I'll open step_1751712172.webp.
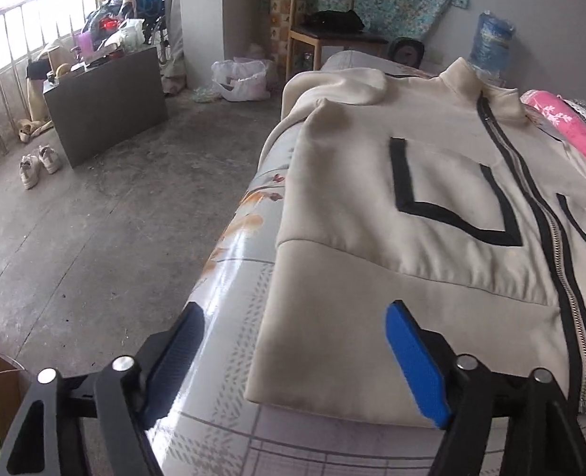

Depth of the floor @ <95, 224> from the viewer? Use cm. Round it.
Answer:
83 centimetres
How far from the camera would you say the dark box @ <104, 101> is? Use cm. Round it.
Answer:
96 centimetres
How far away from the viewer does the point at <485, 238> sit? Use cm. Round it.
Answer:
20 centimetres
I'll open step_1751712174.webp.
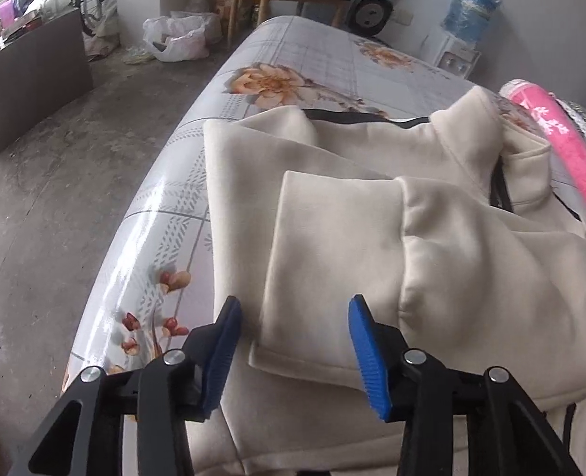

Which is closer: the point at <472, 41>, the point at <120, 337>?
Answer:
the point at <120, 337>
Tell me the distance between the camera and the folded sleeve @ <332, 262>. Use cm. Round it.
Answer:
13 centimetres
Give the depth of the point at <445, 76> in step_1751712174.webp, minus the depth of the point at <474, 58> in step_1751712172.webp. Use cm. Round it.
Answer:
-93 centimetres
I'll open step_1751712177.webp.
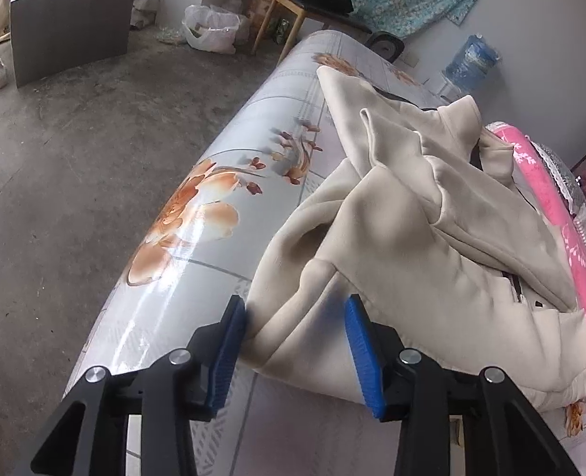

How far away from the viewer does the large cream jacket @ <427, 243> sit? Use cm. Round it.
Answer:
18 centimetres
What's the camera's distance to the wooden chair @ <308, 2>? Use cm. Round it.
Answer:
98 centimetres
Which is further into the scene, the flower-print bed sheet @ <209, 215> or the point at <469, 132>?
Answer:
the point at <469, 132>
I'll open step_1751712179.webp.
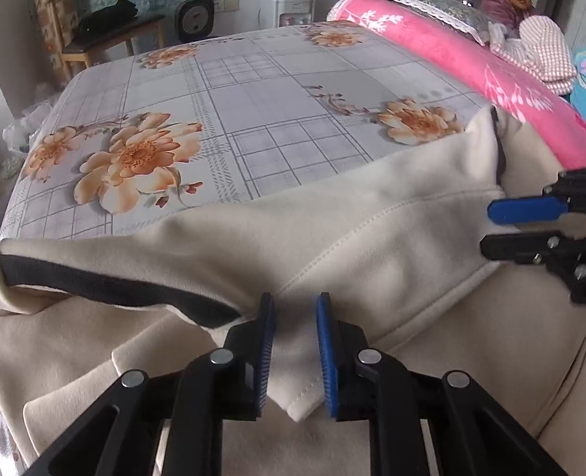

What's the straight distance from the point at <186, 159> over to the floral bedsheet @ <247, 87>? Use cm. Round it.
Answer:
13 centimetres
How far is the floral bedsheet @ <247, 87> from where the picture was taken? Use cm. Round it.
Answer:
29 centimetres
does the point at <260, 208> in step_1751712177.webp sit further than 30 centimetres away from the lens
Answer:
no
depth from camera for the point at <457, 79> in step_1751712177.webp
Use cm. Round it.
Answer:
145 centimetres
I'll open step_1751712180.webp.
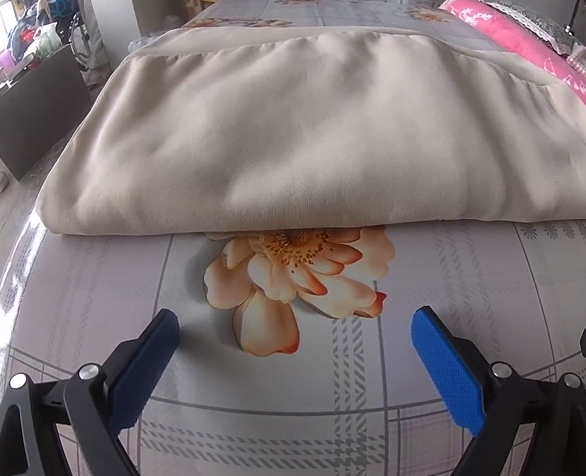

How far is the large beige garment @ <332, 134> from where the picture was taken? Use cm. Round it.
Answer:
14 centimetres
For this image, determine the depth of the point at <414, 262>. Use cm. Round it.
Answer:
13 centimetres
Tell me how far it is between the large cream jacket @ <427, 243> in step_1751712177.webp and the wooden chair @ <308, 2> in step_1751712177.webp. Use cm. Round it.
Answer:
132 centimetres
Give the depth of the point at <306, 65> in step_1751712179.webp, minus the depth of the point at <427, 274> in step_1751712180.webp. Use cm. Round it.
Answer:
20 centimetres
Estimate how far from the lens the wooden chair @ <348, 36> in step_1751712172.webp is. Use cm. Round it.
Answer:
110 centimetres
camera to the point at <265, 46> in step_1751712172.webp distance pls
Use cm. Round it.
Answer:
158 centimetres
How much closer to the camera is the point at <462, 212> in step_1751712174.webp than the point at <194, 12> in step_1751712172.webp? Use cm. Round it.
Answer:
103 centimetres
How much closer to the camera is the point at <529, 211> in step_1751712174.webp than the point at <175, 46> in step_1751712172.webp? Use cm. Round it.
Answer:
117 centimetres
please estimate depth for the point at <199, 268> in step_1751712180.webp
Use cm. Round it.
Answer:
13 centimetres
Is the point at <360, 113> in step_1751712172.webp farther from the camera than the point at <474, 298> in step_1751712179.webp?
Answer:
yes
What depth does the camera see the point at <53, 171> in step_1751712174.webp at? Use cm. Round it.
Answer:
69 centimetres
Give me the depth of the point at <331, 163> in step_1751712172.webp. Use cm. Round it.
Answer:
25 centimetres
